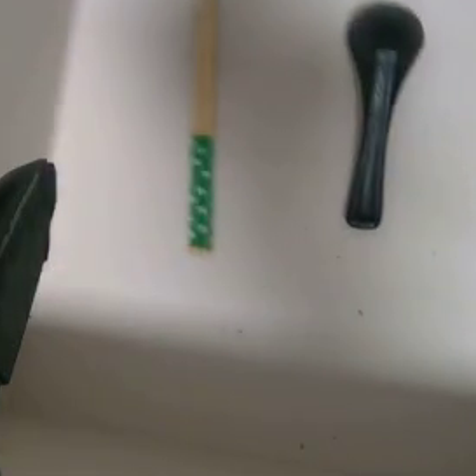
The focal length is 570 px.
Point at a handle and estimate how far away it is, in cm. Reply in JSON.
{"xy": [365, 194], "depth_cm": 34.6}
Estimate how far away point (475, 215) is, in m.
0.344
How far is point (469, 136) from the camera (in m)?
0.348
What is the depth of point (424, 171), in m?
0.349
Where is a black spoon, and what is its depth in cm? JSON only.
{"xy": [384, 27], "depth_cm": 34.1}
